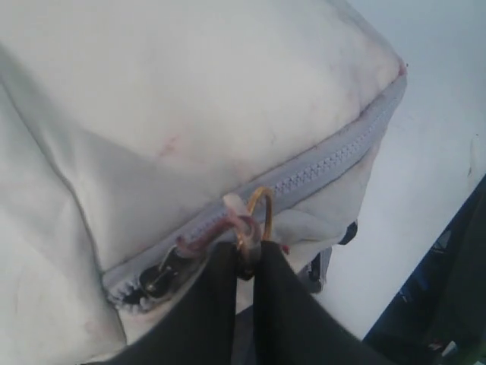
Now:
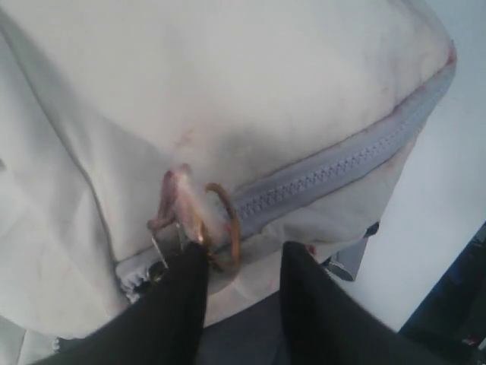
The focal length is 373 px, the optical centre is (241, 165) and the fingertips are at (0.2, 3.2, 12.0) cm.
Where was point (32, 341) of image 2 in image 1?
out of view
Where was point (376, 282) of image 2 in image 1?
[342, 290]
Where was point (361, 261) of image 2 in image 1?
[326, 273]
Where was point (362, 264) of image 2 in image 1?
[329, 273]
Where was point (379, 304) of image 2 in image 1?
[345, 311]
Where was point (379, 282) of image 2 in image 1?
[345, 290]
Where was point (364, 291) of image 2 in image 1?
[331, 299]
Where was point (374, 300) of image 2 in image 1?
[341, 307]
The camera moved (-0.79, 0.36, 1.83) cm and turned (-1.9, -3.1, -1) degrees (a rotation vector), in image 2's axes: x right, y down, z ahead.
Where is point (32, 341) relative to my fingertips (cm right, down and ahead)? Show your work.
Match in image 1: out of view, so can't triangulate
Depth ≈ 21.3 cm
Right of the camera ≈ -11.8 cm
Down from the camera ≈ 9.9 cm
Offset = (right, down, depth) - fingertips = (-11.8, 9.9, 21.3) - (0.2, 3.2, 12.0) = (-12.0, 6.7, 9.3) cm
If I closed now, would that point be between the fingertips? no
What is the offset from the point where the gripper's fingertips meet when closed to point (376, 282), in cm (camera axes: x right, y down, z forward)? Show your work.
Match in image 1: (342, 290)
Lens distortion: small
With the camera's turn undone = (342, 290) rotated by (1.9, 3.1, 1) degrees = (361, 280)
Parallax in x = 361 - 376 = -15 px
Pixels from centre = 361 - 241 = 120 px
Depth = (focal length · move right - pixels from centre · move ahead) / parallax = (373 · (-0.79) - 120 · 1.83) / (-15) = (-294.67 - 219.6) / (-15) = -514.27 / (-15) = 34.3 cm
Right of the camera ≈ 12.2 cm
Down from the camera ≈ 10.6 cm
Offset = (right, down, depth) - fingertips = (12.2, 10.6, 34.3) - (0.2, 3.2, 12.0) = (12.0, 7.4, 22.3) cm
If I closed now, would that point be between the fingertips? no
